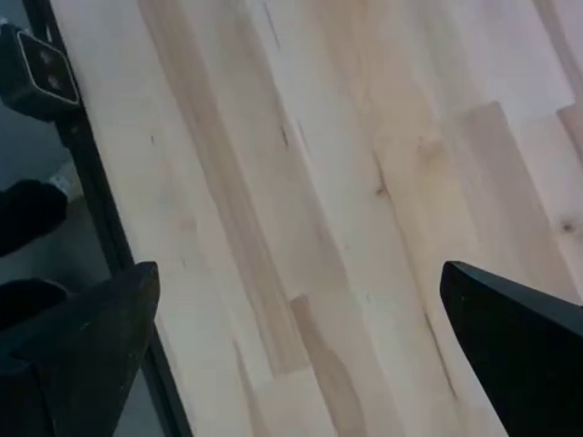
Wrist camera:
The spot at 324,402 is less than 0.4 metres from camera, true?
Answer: yes
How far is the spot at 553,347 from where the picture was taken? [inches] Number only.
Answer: 2.9
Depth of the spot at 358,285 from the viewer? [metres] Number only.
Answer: 0.271
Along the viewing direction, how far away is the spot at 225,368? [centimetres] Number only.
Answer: 27.8
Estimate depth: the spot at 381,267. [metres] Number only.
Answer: 0.270
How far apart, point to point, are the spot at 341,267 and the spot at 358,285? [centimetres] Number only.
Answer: 1.7
